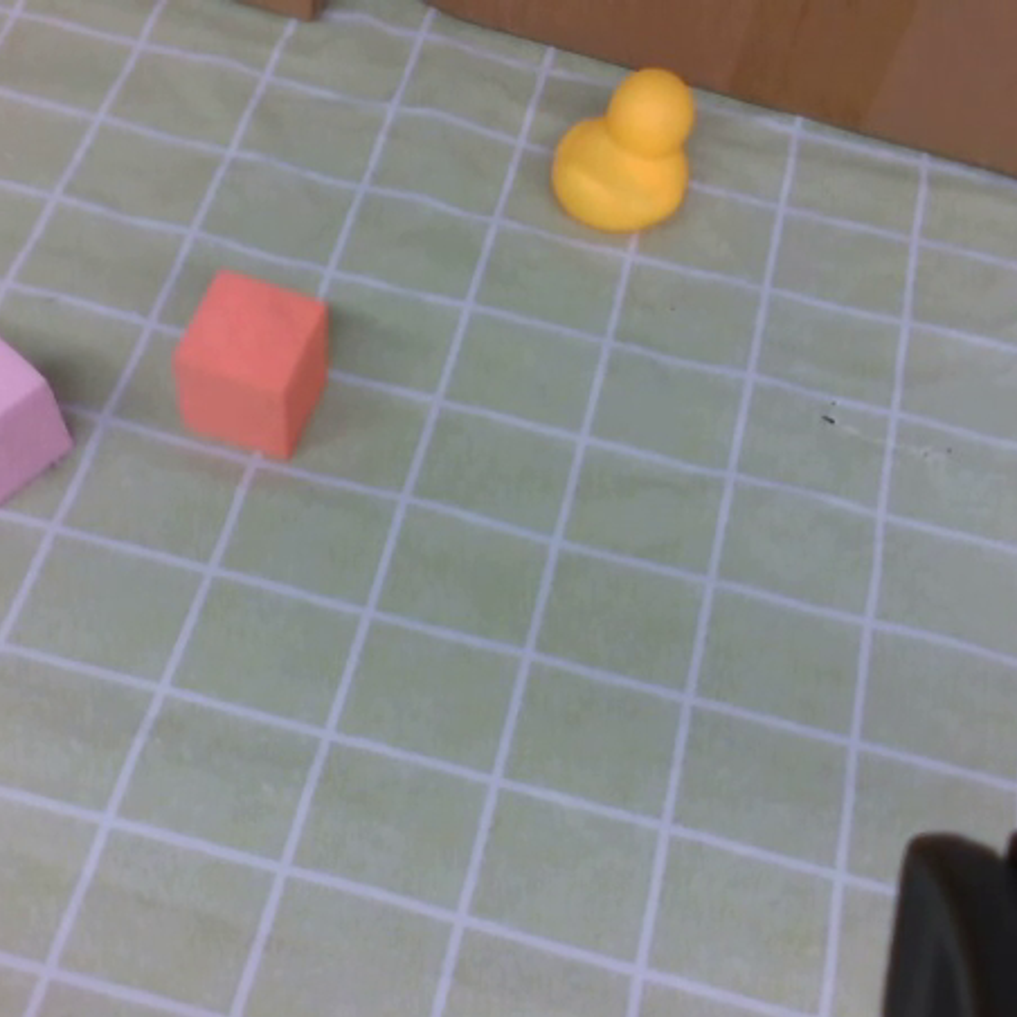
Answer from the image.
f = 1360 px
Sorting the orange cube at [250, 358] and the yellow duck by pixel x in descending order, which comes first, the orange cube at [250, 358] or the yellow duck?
the yellow duck

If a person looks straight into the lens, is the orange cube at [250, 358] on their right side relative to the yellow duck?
yes

